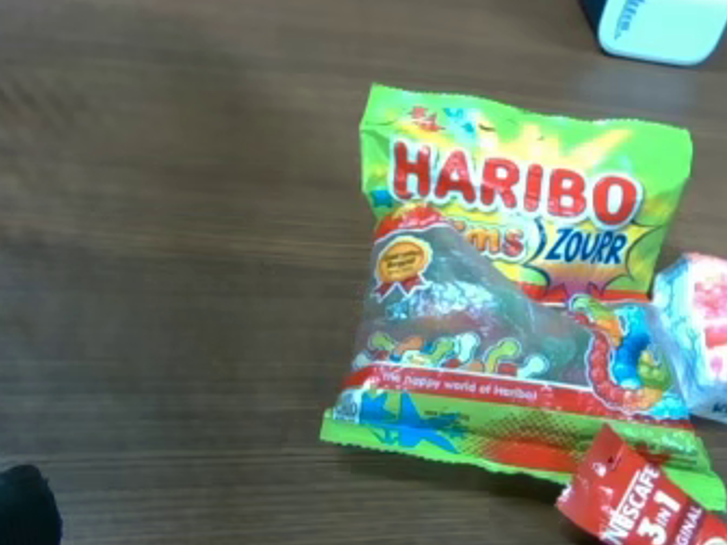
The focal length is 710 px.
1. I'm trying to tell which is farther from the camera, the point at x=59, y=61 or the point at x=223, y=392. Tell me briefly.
The point at x=59, y=61 is more distant.
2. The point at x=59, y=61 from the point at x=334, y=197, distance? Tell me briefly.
About 6.4 inches.
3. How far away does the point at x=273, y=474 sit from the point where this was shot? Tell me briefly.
I'd estimate 9.4 inches.
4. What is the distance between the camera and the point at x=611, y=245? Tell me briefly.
Maybe 11.3 inches.
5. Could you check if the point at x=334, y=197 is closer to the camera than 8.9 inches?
Nope.
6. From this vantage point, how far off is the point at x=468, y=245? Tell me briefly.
10.8 inches, roughly.
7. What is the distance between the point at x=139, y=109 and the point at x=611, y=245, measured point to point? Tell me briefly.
9.2 inches
